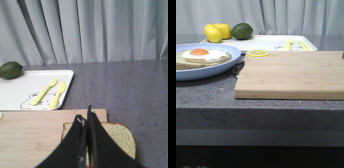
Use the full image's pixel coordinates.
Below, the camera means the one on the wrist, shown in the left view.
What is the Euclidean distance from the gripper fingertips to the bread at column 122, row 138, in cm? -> 24.0
